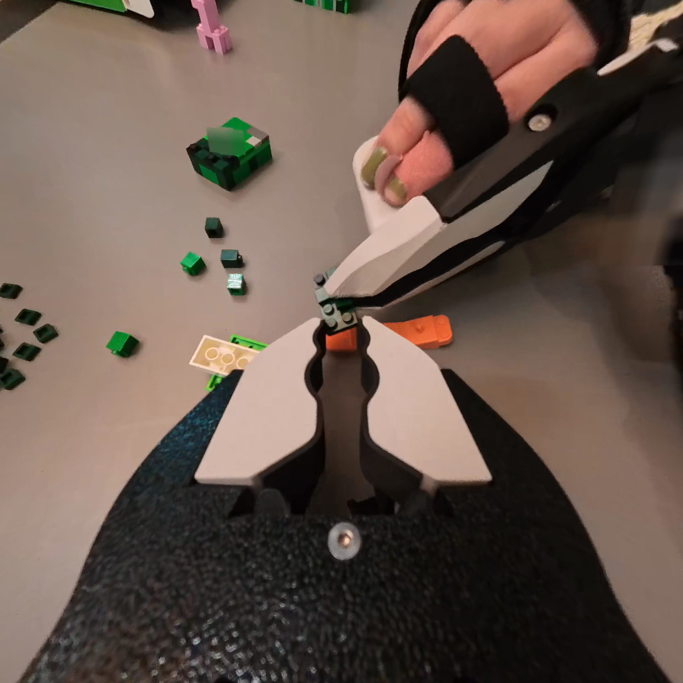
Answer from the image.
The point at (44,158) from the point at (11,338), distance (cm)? roughly 14.4 centimetres
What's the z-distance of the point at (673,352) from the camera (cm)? Roughly 17.5 centimetres.
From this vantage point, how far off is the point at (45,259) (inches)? Looks like 6.8 inches.
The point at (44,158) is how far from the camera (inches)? 8.1 inches.
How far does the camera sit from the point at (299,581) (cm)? Depth: 4.5 centimetres.
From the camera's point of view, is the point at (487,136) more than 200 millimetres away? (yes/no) No.
